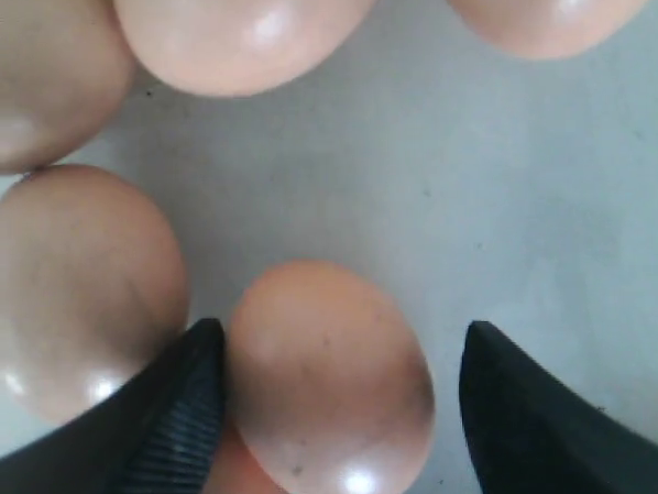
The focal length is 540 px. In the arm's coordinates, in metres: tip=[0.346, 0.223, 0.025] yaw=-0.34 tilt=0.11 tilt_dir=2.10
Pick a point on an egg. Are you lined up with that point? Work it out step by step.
Egg: at (325, 381)
Spot straight below the gripper: (348, 357)
Gap right in the picture: about -0.002 m
Gap up in the picture: about 0.009 m, ignoring height (the point only appears below the landing spot because of the viewpoint)
Picture right, in the arm's axes = (cos(yaw), sin(yaw)) = (cos(-0.34), sin(-0.34)) = (0.943, -0.333)
Picture up, in the arm's axes = (-sin(yaw), cos(yaw)) = (0.333, 0.943)
Move = gap right * picture right + gap up * picture up = -0.002 * (0.943, -0.333) + 0.009 * (0.333, 0.943) = (0.001, 0.009) m
Goal = tip + move = (0.346, 0.223) + (0.001, 0.009) = (0.347, 0.232) m
Distance to move = sqrt(0.001^2 + 0.009^2) = 0.009 m
Lined up (within 0.02 m)? 0.009 < 0.02, so yes
